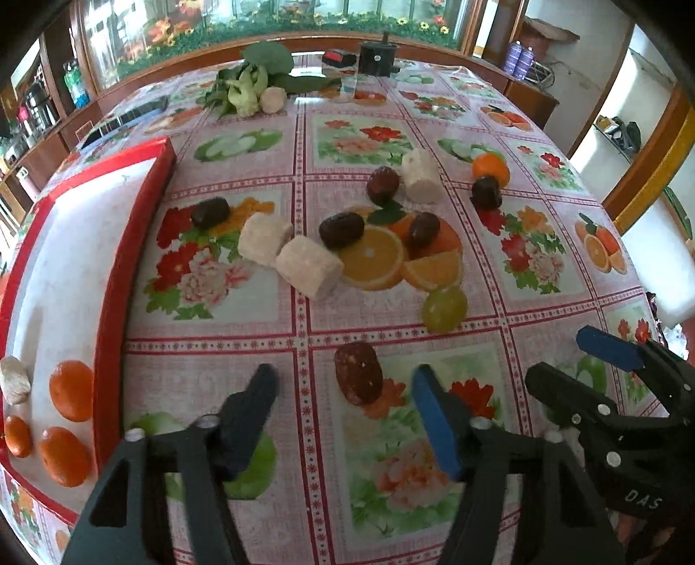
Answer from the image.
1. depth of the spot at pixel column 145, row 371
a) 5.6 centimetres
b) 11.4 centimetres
b
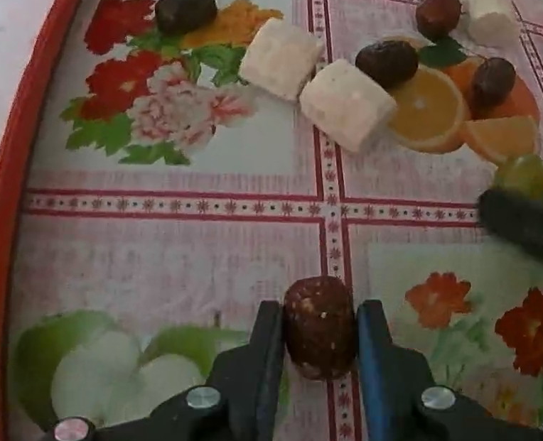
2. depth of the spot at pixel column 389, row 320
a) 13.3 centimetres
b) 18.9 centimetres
a
